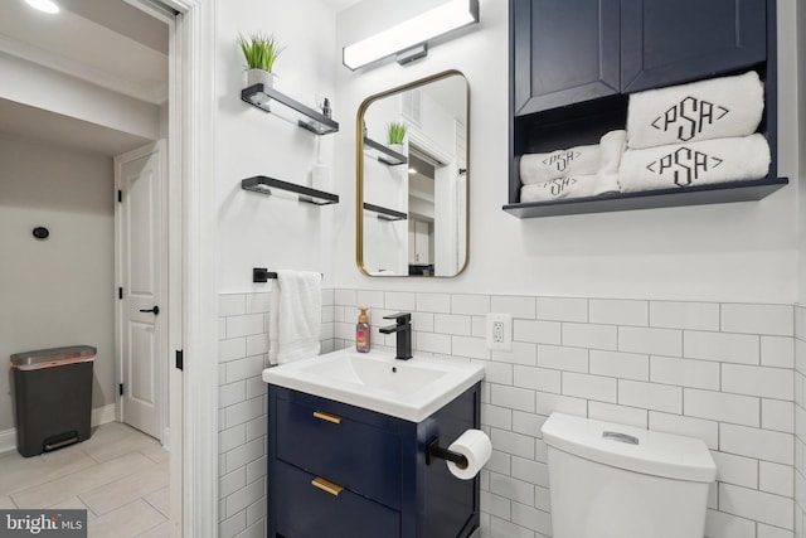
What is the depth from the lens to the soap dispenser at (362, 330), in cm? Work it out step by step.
Edge pixels: (363, 307), (363, 353)
Real span across the view ≈ 21.4 cm
Span in the image = 353 − 307 = 46 px
Focal length ≈ 370 px
Distance = focal length × real span / span in the image = 370 × 21.4 / 46 = 172.1 cm
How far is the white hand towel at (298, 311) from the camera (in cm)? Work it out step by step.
Edge pixels: (297, 270), (294, 361)
Real span across the view ≈ 38.4 cm
Span in the image = √((297 − 294)² + (361 − 270)²) = 91 px
Distance = focal length × real span / span in the image = 370 × 38.4 / 91 = 156.1 cm
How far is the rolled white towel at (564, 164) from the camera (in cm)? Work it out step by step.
Edge pixels: (519, 170), (600, 158)
Real span across the view ≈ 28.3 cm
Span in the image = √((600 − 519)² + (170 − 158)²) = 82 px
Distance = focal length × real span / span in the image = 370 × 28.3 / 82 = 127.7 cm
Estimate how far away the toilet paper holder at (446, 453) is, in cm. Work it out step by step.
Edge pixels: (425, 451), (467, 459)
Real span across the view ≈ 12.5 cm
Span in the image = √((467 − 425)² + (459 − 451)²) = 43 px
Distance = focal length × real span / span in the image = 370 × 12.5 / 43 = 107.6 cm
